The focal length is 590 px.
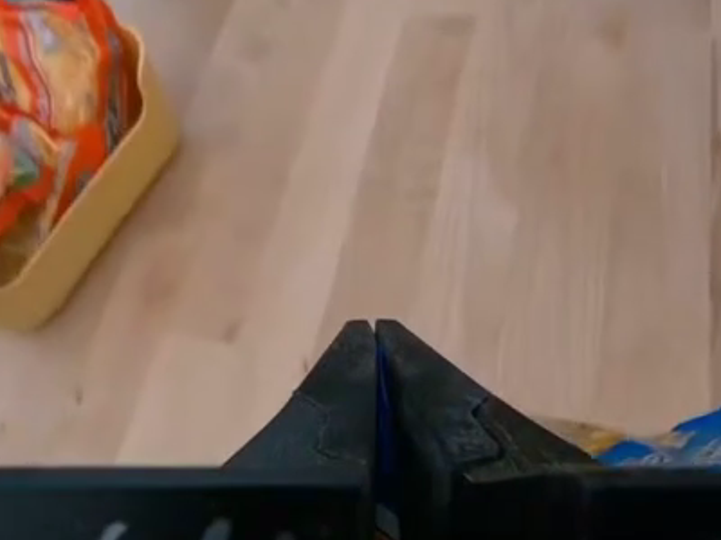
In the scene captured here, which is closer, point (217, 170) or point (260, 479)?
point (260, 479)

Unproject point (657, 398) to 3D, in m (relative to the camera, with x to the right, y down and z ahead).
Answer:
(0.133, 0.058, 0.273)

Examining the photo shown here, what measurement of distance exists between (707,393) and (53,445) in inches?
13.13

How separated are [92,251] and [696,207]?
343 millimetres

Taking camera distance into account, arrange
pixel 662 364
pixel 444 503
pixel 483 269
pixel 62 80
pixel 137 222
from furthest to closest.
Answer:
pixel 137 222, pixel 62 80, pixel 483 269, pixel 662 364, pixel 444 503

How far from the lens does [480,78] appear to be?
0.37m

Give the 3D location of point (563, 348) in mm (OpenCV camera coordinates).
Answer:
(97, 38, 290)

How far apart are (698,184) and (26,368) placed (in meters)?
0.40

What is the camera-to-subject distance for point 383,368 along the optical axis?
0.09 meters

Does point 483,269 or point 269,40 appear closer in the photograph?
point 483,269

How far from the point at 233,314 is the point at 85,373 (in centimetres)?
9.6

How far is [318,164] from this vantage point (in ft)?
1.20

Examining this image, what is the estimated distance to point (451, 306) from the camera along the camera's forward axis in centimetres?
30.9

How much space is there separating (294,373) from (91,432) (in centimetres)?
12.1

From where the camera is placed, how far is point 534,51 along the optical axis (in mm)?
370

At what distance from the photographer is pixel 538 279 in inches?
12.06

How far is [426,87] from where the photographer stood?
0.37 metres

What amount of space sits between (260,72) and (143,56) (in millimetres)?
104

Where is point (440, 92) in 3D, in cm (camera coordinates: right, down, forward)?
(5.0, -11.2, 37.0)

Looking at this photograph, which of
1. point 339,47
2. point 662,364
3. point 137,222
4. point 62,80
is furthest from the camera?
point 339,47

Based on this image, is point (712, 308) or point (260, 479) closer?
point (260, 479)

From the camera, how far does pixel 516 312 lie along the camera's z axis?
301mm

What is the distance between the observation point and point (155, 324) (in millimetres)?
339
